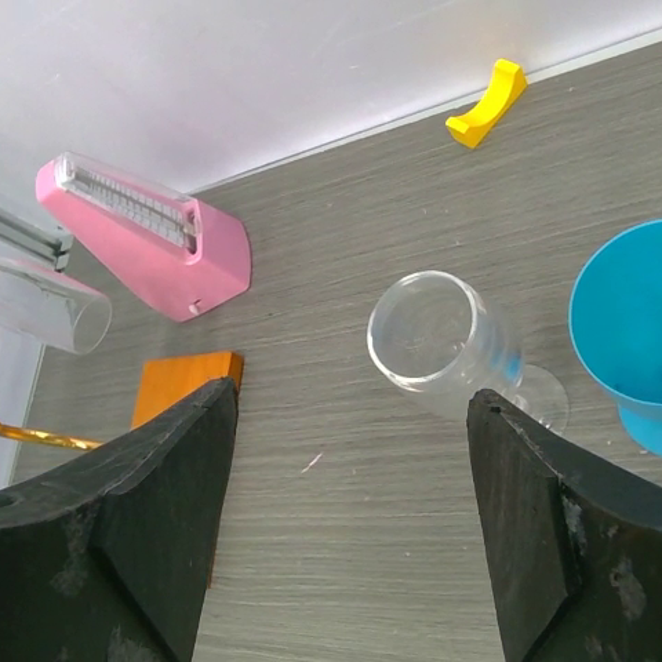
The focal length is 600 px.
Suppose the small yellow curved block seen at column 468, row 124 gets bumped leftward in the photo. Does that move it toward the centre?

yes

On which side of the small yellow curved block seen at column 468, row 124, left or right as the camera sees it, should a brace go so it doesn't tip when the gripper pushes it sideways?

right

